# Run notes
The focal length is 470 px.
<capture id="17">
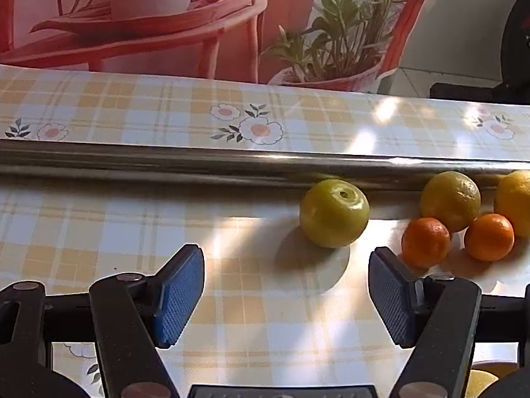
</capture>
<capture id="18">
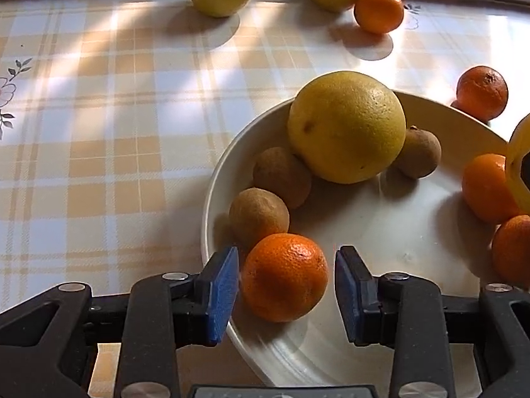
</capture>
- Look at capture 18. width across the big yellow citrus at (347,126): 2 in
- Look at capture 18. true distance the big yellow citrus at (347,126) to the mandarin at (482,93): 5 in
